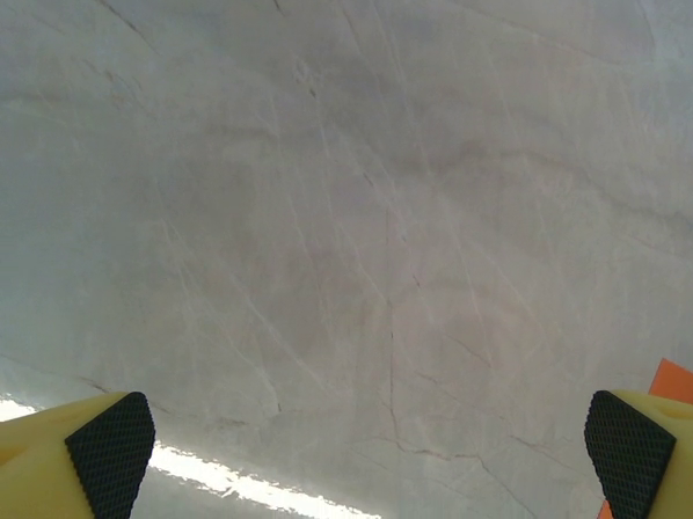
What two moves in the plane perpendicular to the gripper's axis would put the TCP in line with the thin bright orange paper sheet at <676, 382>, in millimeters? Shift 145mm to the right and 79mm down.
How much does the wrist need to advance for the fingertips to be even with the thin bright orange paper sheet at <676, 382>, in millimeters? 92mm from the fingertips.
